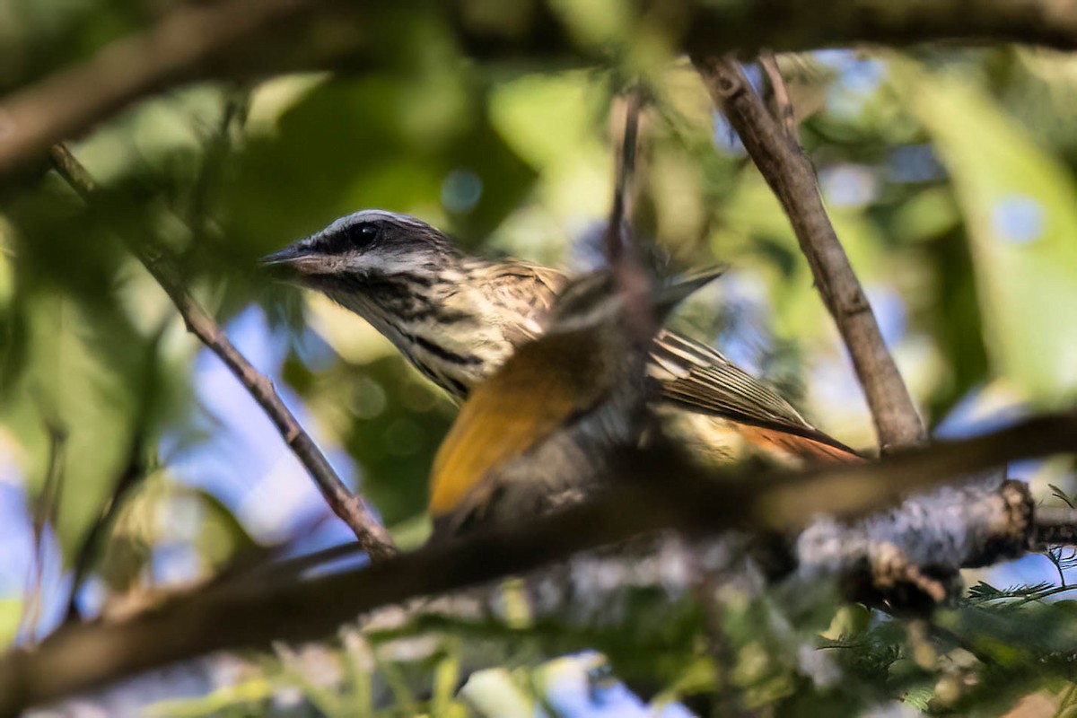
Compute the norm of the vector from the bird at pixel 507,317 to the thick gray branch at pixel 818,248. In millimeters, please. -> Roughly 138 millimeters.
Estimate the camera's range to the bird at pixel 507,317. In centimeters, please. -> Roughly 53 centimeters.
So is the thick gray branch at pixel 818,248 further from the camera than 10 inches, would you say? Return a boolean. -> True
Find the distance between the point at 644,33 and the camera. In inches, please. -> Roughly 12 inches.
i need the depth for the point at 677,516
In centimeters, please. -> Roughly 25 centimeters.
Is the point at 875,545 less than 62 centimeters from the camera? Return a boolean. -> True
